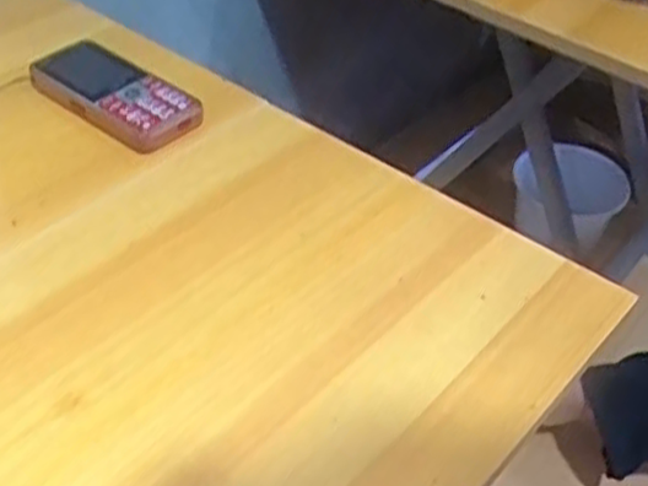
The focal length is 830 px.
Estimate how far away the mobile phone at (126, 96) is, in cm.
59.8
